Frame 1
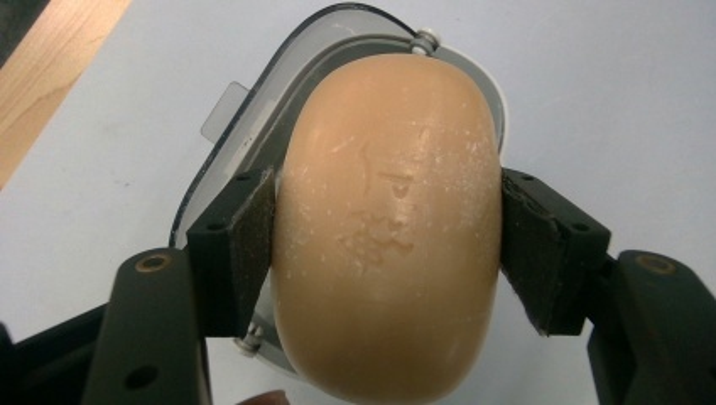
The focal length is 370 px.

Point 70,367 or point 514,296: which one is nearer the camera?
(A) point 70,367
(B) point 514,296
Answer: A
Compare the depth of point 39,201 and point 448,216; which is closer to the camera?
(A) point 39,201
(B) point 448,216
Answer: B
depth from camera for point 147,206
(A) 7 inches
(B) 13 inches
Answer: A
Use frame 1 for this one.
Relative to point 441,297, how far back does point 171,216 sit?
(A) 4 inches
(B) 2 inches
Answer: A
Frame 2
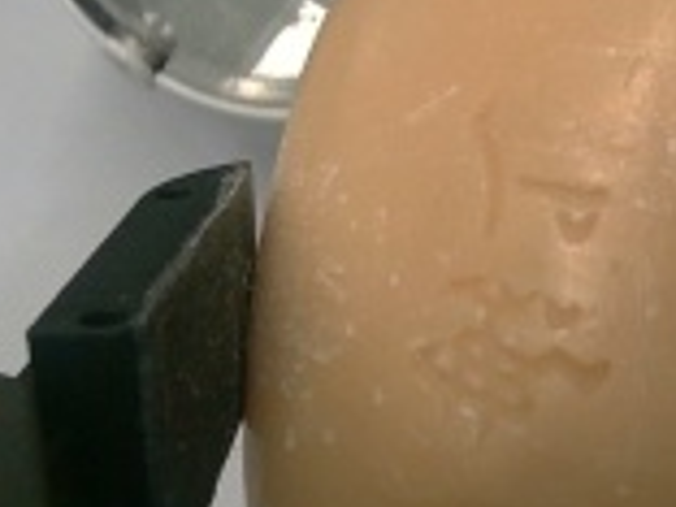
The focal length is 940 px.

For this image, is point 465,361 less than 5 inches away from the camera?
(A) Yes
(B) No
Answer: A
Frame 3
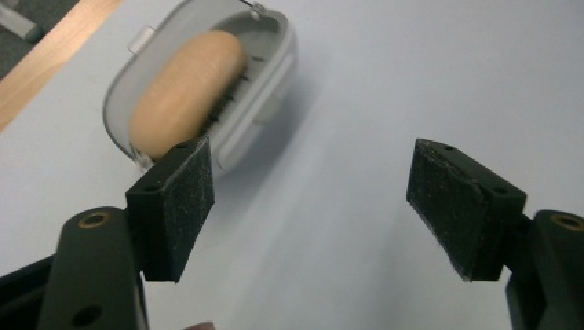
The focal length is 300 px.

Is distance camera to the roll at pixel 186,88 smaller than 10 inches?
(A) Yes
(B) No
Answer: A
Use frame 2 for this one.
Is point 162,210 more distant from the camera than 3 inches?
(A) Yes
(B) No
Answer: A
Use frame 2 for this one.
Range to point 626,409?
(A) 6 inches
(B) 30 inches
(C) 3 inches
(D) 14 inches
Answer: C
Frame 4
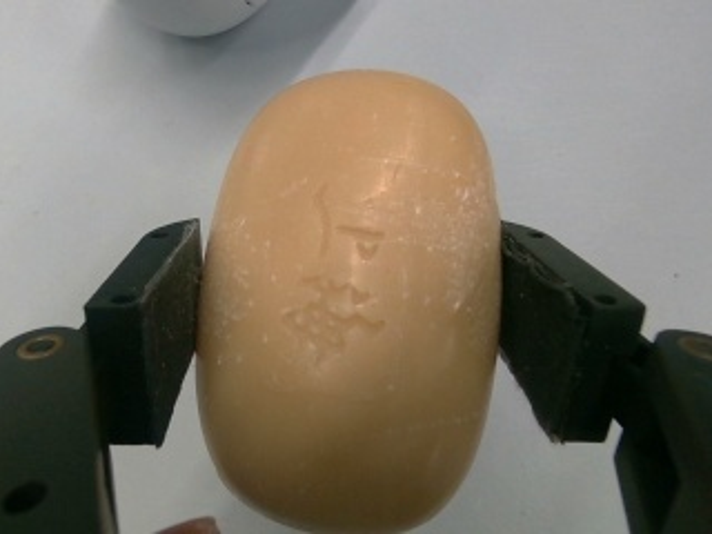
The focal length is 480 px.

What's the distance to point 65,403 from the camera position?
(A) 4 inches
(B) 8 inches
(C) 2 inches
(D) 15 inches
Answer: C
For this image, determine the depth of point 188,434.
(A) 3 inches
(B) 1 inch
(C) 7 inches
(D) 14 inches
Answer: C
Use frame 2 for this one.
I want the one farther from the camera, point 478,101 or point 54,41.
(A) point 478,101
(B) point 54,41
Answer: B
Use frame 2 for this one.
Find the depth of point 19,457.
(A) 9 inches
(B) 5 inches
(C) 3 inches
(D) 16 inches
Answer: C
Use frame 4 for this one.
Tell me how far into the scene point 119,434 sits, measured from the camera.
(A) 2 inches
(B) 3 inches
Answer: B
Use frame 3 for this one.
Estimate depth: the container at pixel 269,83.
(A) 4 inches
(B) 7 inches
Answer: B
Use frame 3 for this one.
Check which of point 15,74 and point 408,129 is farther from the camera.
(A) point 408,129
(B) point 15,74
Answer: B
